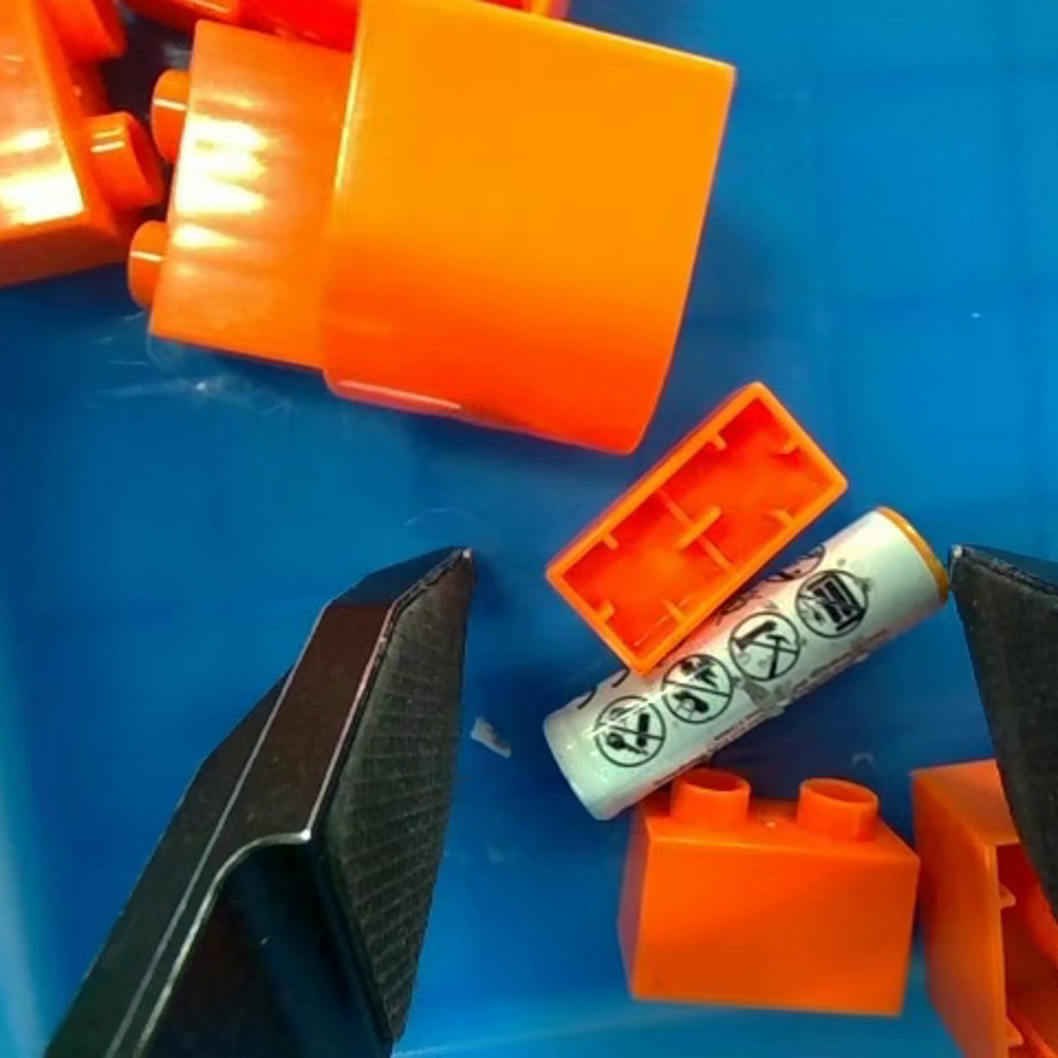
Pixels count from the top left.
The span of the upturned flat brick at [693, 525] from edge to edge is 1.6 centimetres.
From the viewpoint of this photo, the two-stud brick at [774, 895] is 9.8 centimetres away.
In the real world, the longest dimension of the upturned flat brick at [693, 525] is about 3.2 centimetres.
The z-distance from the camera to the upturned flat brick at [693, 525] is 9.9 centimetres.
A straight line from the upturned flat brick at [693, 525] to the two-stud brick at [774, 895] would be 4.3 centimetres long.
